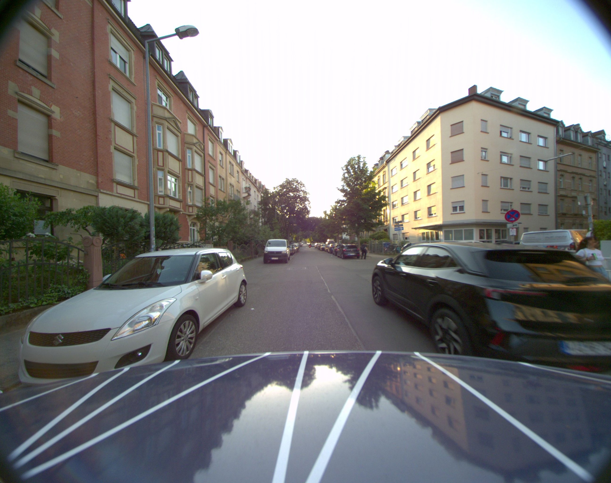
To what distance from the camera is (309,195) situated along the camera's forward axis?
43.6 m

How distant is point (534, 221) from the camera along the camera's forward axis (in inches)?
1028

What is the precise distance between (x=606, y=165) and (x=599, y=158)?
259 cm

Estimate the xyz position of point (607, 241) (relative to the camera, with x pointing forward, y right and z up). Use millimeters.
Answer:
(6051, 8486, 78)

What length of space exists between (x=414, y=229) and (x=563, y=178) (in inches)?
818

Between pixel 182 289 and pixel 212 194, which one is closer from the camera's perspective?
pixel 182 289

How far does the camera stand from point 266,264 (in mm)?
17179

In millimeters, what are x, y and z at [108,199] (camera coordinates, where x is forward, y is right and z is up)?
(12208, -11293, 2541)

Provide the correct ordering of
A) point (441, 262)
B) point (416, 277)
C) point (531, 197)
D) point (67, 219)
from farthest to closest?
point (531, 197)
point (67, 219)
point (416, 277)
point (441, 262)

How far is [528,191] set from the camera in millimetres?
25893

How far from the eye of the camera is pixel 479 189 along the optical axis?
22439 mm

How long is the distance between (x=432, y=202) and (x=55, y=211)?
31694 millimetres

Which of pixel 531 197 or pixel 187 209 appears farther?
pixel 531 197

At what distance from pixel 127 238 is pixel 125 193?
30.8 ft

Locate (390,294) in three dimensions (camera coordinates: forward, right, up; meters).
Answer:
(4.18, 1.63, -0.98)

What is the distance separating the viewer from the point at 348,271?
11869mm

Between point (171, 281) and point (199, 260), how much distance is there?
40.6 inches

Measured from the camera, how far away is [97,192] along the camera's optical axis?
38.1 feet

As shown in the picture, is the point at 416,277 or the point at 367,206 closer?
the point at 416,277

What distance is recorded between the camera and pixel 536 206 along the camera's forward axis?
26.4 metres

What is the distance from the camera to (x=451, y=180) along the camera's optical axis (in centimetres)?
2370

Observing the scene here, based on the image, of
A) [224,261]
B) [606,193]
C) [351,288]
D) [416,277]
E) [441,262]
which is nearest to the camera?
[441,262]

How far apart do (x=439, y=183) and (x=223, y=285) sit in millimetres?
27749
